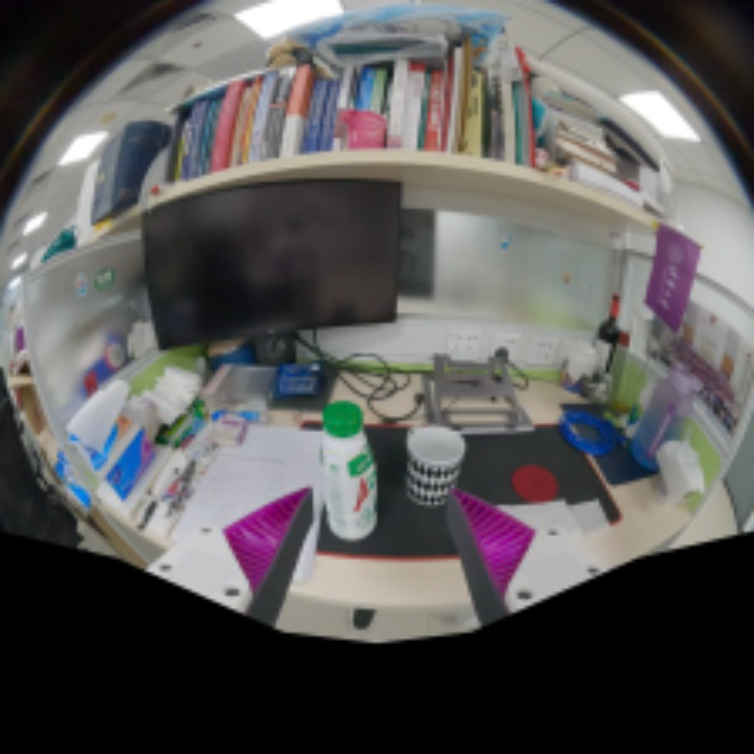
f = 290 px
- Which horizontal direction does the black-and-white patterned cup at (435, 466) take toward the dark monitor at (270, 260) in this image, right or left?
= left
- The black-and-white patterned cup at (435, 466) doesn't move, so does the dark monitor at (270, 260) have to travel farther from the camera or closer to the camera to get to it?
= closer
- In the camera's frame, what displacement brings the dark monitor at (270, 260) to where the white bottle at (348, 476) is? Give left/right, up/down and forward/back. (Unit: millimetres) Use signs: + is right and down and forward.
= +188, +336, -249
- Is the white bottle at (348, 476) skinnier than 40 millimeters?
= No.
